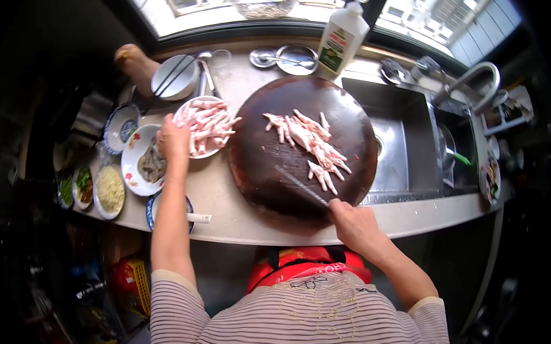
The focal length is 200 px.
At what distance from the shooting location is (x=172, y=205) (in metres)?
0.30

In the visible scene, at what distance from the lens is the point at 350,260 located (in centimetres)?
38.9

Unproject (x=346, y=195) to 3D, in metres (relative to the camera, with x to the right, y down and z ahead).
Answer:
(0.172, 0.056, 0.447)

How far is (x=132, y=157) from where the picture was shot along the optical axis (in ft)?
1.49

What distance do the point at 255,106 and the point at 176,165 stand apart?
243mm

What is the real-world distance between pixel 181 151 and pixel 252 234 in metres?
0.27

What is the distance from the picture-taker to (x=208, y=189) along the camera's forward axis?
489 mm

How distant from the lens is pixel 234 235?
472 mm

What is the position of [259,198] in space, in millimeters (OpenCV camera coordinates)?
(-35, 59, 440)

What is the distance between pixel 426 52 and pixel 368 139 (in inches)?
17.16

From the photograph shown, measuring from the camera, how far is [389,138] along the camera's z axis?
0.69 m

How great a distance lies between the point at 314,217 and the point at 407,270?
24.3cm

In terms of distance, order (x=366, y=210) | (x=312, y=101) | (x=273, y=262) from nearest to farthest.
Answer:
(x=366, y=210) → (x=273, y=262) → (x=312, y=101)

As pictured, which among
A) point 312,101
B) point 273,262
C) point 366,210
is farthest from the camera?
point 312,101

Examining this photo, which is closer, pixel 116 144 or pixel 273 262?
pixel 273 262

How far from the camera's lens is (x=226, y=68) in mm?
520

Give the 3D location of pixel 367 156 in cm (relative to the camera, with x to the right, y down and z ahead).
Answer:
(23.6, -3.9, 46.0)

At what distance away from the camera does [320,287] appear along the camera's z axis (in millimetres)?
247

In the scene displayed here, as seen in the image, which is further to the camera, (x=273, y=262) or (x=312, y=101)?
(x=312, y=101)

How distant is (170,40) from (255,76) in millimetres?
332

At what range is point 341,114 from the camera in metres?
0.47

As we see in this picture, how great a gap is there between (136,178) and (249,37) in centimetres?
54.2

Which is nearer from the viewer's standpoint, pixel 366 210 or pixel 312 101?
pixel 366 210
